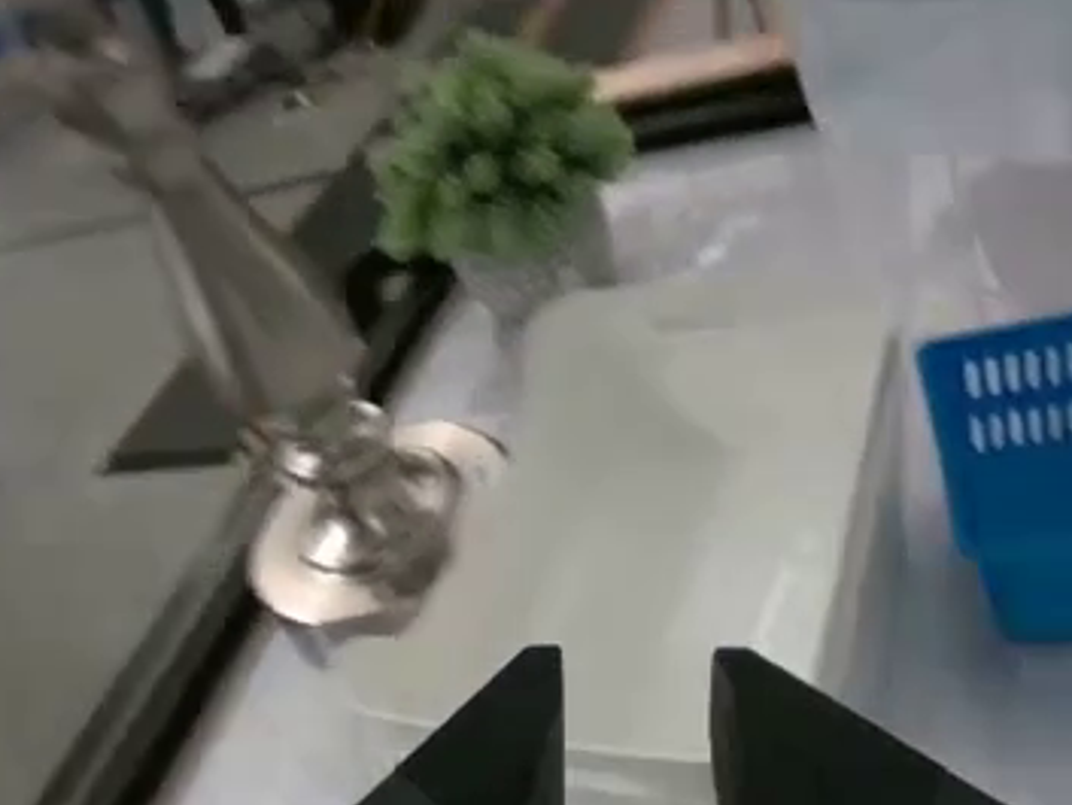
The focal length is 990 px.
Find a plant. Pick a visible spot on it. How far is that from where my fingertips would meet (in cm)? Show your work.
Where the fingertips would meet: at (642, 690), depth ≈ 11.0 cm
Plant: at (511, 144), depth ≈ 50.9 cm
Forward = object depth − fingertip depth = 50.9 − 11.0 = 39.9 cm
Right of the fingertips ≈ -3.0 cm
Down from the fingertips ≈ -21.2 cm
Distance = √(forward² + right² + down²) = √(39.9² + (-3.0)² + (-21.2)²) = 45.3 cm
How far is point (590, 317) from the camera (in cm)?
38.0
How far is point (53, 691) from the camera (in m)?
2.016
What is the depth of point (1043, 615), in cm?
31.7
